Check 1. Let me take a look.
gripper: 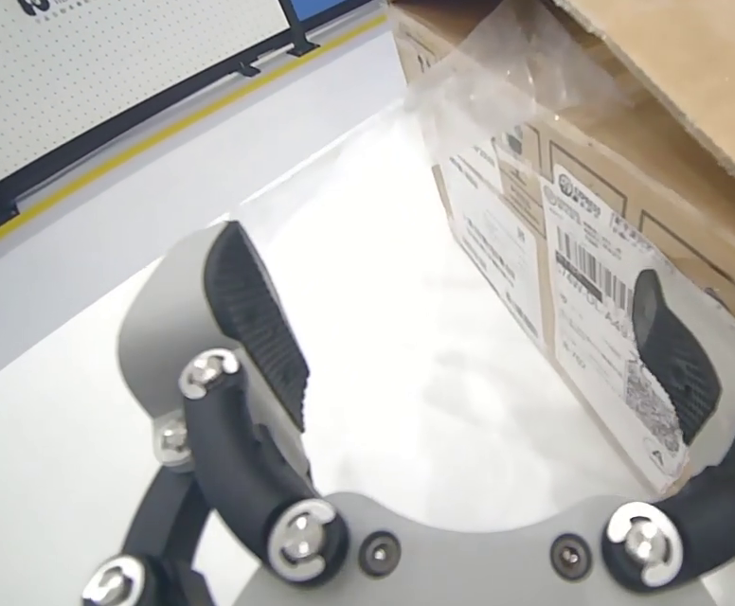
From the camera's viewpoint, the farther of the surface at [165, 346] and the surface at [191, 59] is the surface at [191, 59].
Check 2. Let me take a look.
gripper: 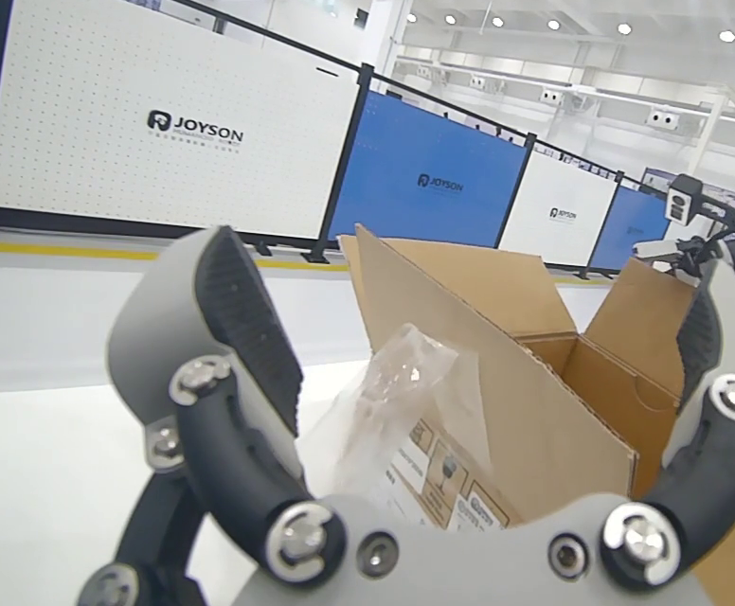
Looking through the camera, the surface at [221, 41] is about 207 cm away.
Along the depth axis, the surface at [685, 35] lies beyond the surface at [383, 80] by 491 cm.
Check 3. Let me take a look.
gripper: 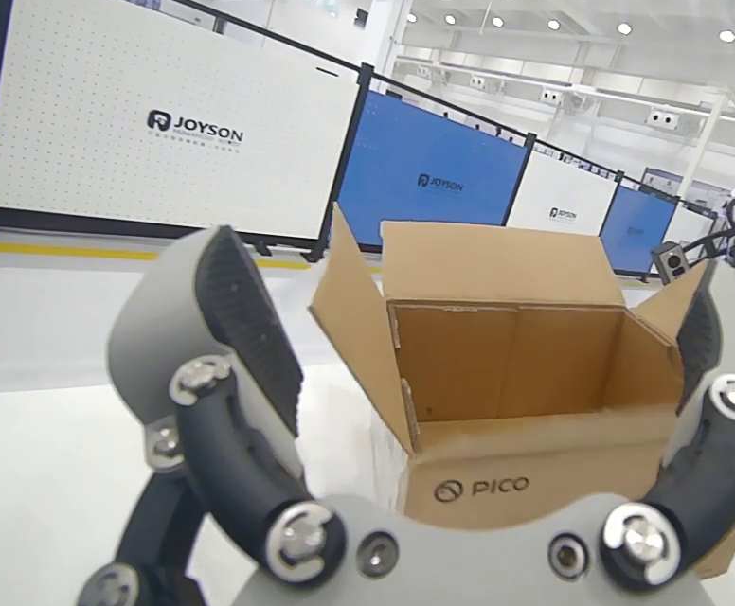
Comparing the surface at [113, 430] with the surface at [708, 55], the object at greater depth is the surface at [708, 55].
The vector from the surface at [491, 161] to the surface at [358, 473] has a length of 295 cm.
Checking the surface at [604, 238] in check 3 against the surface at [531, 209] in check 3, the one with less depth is the surface at [531, 209] in check 3.
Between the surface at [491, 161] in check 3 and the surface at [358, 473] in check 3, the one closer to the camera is the surface at [358, 473] in check 3.
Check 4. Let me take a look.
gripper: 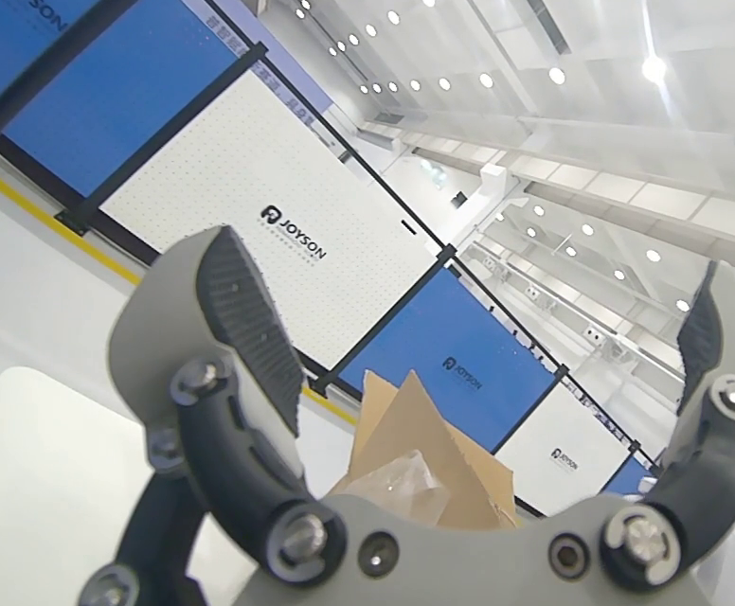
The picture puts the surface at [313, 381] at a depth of 292 cm.
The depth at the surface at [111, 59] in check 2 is 196 cm.
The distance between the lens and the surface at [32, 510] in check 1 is 31 cm.
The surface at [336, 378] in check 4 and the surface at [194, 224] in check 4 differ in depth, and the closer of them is the surface at [194, 224] in check 4.
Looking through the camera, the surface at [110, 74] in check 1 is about 202 cm away.
